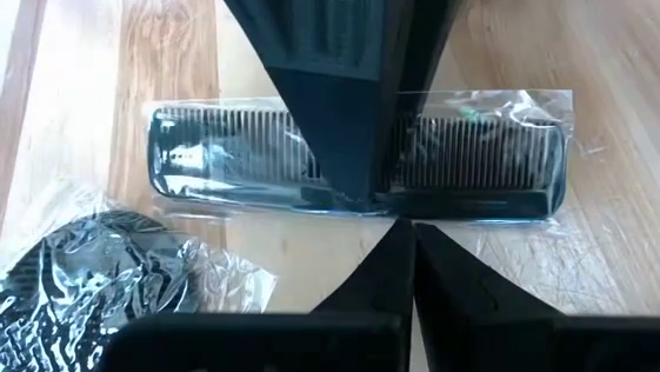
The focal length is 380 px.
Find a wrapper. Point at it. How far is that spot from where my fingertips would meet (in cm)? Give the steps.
Where the fingertips would meet: at (413, 234), depth ≈ 10.9 cm
Wrapper: at (477, 157), depth ≈ 9.7 cm
Forward = object depth − fingertip depth = 9.7 − 10.9 = -1.2 cm
Right of the fingertips ≈ 1.5 cm
Down from the fingertips ≈ -2.2 cm
Distance = √(forward² + right² + down²) = √((-1.2)² + 1.5² + (-2.2)²) = 2.9 cm
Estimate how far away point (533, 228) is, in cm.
10.1
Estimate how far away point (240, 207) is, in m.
0.115
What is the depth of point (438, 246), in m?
0.086
